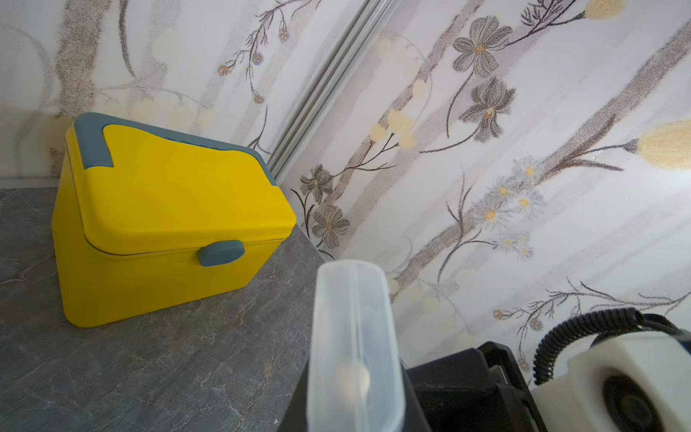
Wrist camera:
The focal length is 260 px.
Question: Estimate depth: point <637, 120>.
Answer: 38.7 cm.

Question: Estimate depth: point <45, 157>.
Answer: 34.7 cm.

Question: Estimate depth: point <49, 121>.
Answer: 32.6 cm.

